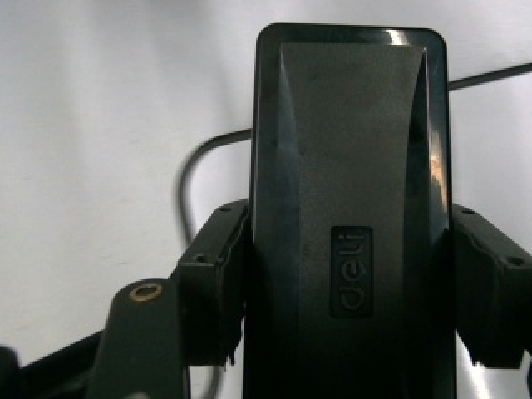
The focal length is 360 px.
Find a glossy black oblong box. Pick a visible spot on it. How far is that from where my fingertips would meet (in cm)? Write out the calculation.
Where the fingertips would meet: at (333, 220), depth ≈ 11.2 cm
Glossy black oblong box: at (348, 321), depth ≈ 7.3 cm
Forward = object depth - fingertip depth = 7.3 - 11.2 = -3.9 cm
Right of the fingertips ≈ 0.0 cm
Down from the fingertips ≈ 1.8 cm
Total distance = sqrt(forward^2 + right^2 + down^2) = sqrt((-3.9)^2 + 0.0^2 + 1.8^2) = 4.3 cm
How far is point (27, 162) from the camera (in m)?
0.118
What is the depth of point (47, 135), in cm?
11.9
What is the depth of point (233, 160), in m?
0.116
